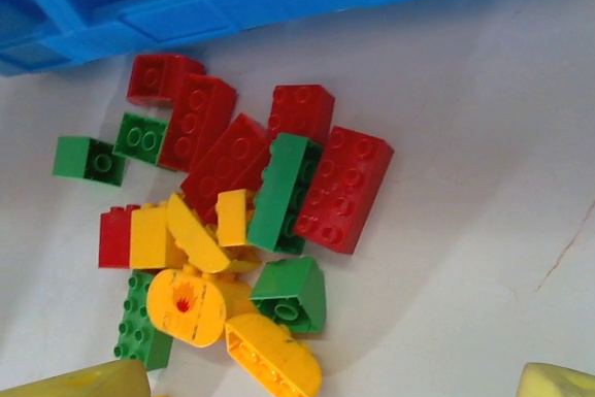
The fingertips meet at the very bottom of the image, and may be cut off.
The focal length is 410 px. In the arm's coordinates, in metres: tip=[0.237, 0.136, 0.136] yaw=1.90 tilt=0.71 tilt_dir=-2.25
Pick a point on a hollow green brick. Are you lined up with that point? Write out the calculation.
Hollow green brick: at (84, 158)
Spot straight below the gripper: (434, 327)
Offset right in the image ≈ -0.241 m
Offset up in the image ≈ 0.112 m
Image right, in the arm's axes = (cos(yaw), sin(yaw)) = (cos(1.90), sin(1.90)) = (-0.323, 0.946)
Image up, in the arm's axes = (-sin(yaw), cos(yaw)) = (-0.946, -0.323)
Move = offset right * image right + offset up * image up = -0.241 * (-0.323, 0.946) + 0.112 * (-0.946, -0.323) = (-0.028, -0.264) m
New position = tip + move = (0.237, 0.136) + (-0.028, -0.264) = (0.209, -0.128) m
Length of the move = sqrt((-0.028)^2 + (-0.264)^2) = 0.265 m
Lined up (within 0.02 m)? 0.265 >= 0.02, so no
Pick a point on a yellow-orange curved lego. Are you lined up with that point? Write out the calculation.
Yellow-orange curved lego: at (281, 362)
Spot straight below the gripper: (434, 327)
Offset right in the image ≈ -0.072 m
Offset up in the image ≈ -0.018 m
Image right, in the arm's axes = (cos(yaw), sin(yaw)) = (cos(1.90), sin(1.90)) = (-0.323, 0.946)
Image up, in the arm's axes = (-sin(yaw), cos(yaw)) = (-0.946, -0.323)
Move = offset right * image right + offset up * image up = -0.072 * (-0.323, 0.946) + (-0.018) * (-0.946, -0.323) = (0.040, -0.062) m
New position = tip + move = (0.237, 0.136) + (0.040, -0.062) = (0.277, 0.074) m
Length of the move = sqrt(0.040^2 + (-0.062)^2) = 0.074 m
Lined up (within 0.02 m)? 0.074 >= 0.02, so no
